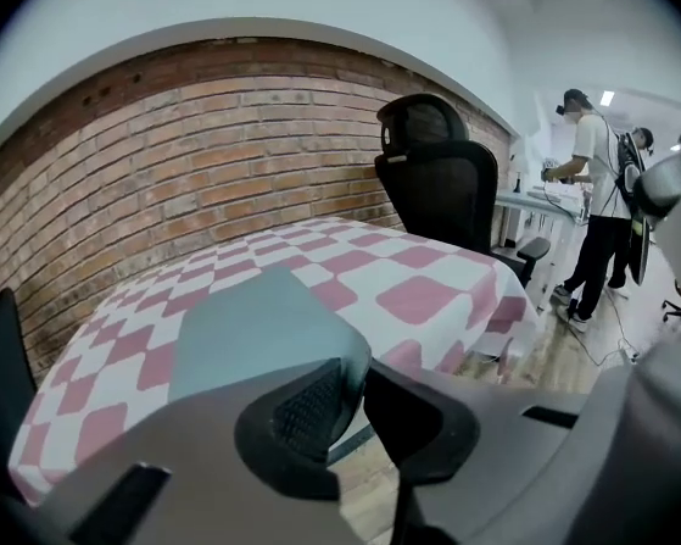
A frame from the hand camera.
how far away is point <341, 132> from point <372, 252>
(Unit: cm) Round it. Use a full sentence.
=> The distance separating point <372, 252> and point <341, 132> is roughly 57cm.
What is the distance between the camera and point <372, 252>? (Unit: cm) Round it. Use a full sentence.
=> From the viewpoint of this photo, point <372, 252> is 31cm away.
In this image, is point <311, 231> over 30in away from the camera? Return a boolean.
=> false
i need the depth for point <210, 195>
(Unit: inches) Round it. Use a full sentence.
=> The range from the camera to point <210, 195> is 19in.
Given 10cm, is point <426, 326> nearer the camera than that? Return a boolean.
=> false
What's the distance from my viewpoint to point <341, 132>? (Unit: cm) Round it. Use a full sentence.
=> The estimated depth of point <341, 132> from the camera is 59cm.
